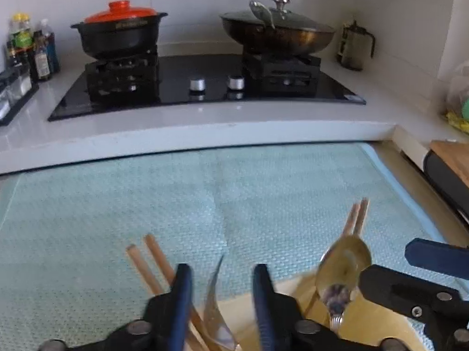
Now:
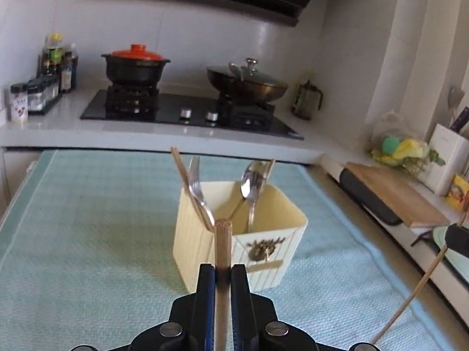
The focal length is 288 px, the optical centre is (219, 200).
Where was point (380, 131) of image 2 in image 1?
[457, 89]
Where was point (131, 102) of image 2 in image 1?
[123, 79]
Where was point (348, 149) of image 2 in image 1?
[418, 110]
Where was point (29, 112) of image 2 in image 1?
out of view
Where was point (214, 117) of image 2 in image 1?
[239, 84]
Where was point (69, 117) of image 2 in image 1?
[37, 120]
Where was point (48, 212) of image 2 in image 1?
[2, 302]
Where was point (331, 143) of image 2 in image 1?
[398, 104]
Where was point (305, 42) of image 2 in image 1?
out of view
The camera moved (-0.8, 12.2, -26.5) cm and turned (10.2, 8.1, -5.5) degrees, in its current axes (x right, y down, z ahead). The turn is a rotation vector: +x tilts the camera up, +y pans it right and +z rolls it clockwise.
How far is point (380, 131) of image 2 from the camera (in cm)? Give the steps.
Match in image 1: (457, 89)
Lens distortion: too large to triangulate
Depth ≈ 95.7 cm
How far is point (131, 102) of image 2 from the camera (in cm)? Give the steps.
Match in image 1: (123, 79)
Lens distortion: too large to triangulate
Depth ≈ 88.9 cm
